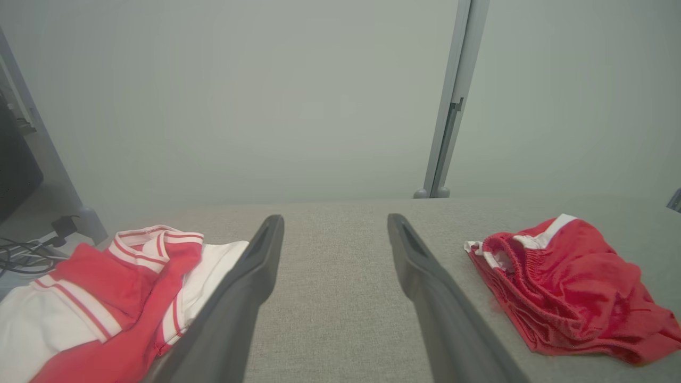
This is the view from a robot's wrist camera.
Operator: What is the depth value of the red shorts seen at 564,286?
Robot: 242 mm
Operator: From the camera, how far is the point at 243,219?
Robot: 411 mm
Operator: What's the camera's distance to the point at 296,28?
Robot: 550 mm
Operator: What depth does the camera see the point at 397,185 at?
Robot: 764 mm
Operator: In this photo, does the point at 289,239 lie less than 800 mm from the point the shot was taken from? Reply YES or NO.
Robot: YES
